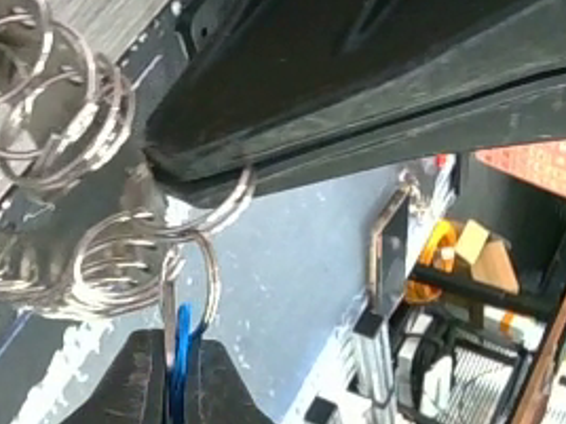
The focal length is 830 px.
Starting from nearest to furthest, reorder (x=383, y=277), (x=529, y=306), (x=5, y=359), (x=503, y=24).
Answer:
(x=503, y=24) → (x=5, y=359) → (x=383, y=277) → (x=529, y=306)

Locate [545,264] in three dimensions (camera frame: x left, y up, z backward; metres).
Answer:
(-1.557, -0.322, -5.164)

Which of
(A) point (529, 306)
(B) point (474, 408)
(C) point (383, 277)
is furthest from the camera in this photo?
(B) point (474, 408)

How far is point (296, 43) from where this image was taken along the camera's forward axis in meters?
0.14

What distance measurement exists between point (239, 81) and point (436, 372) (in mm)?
4192

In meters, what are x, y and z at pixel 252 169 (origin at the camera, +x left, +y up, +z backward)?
(0.005, 0.007, -0.140)

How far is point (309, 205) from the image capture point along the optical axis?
706 mm

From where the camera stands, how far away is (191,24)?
0.47 meters

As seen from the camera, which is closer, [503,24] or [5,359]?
[503,24]

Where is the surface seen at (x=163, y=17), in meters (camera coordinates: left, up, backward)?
(0.067, 0.108, -0.461)

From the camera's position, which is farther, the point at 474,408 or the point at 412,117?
the point at 474,408

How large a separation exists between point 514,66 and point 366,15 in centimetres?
2.4

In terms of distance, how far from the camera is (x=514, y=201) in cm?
484.1

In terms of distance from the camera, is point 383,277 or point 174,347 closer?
point 174,347

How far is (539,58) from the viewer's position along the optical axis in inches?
5.14

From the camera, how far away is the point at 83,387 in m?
0.48

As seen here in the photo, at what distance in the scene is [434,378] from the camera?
4.16 metres

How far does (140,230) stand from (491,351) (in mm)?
4167

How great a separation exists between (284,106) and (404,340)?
4.08 m

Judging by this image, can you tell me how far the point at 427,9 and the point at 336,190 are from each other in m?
0.61

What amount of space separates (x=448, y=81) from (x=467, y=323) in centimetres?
418.2

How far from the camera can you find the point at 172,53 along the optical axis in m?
0.48

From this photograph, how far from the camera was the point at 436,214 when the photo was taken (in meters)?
1.06
